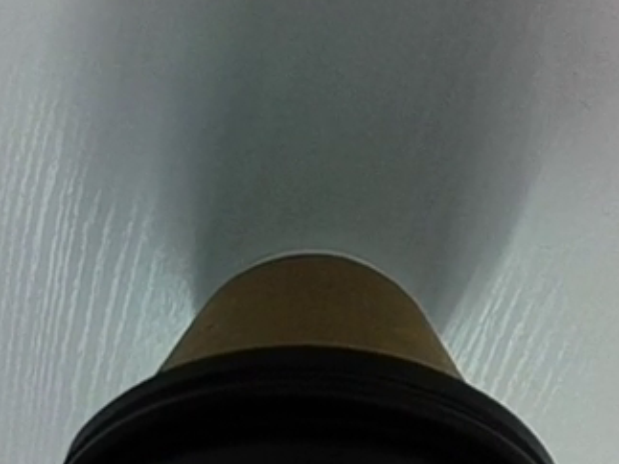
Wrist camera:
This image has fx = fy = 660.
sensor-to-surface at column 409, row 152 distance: 16.1cm
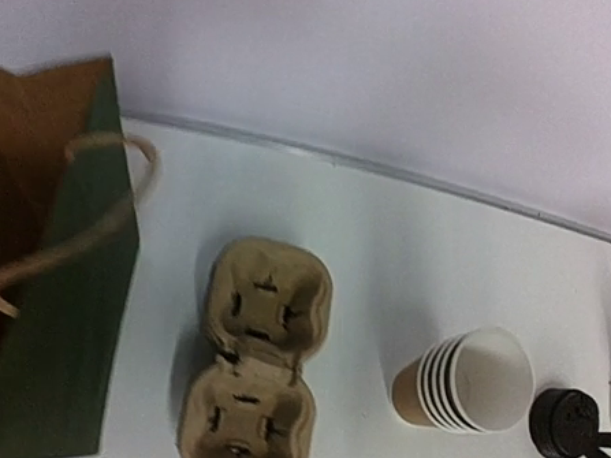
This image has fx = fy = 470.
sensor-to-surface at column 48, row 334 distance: 20.9cm
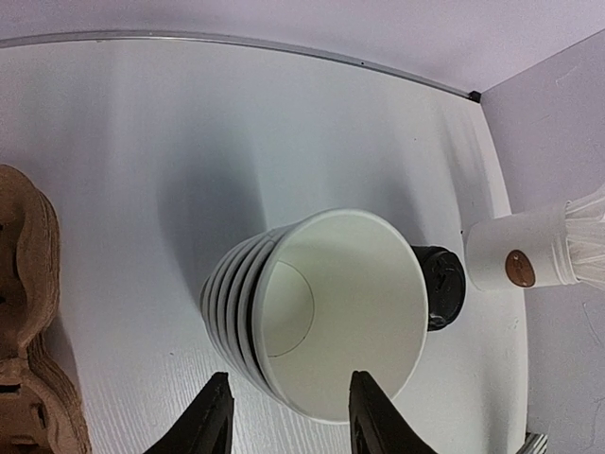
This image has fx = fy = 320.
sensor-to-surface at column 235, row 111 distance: 29.3cm
